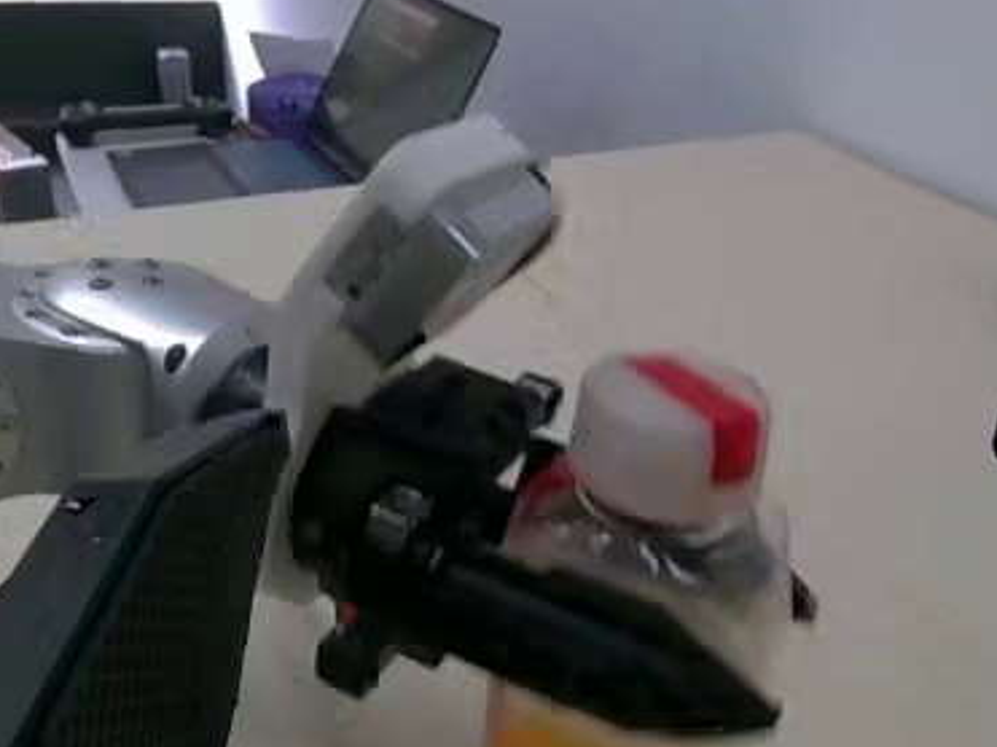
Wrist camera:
Q1. Suppose the image is mirrored top-to-bottom; is the red strip then positioned higher in it than the bottle at pixel 691,544?
A1. No.

Q2. Taking the top-left corner as the origin, which would have the minimum y pixel coordinate, the red strip or the bottle at pixel 691,544?
A2. The red strip.

Q3. Hit the cap at pixel 667,439 sideways toward the nearest side edge of the frame. Which way is that, left or right?
A3. Right.

Q4. If someone blew on the red strip from the side facing the middle of the photo, which way would it drift in the image, left or right?
A4. Right.

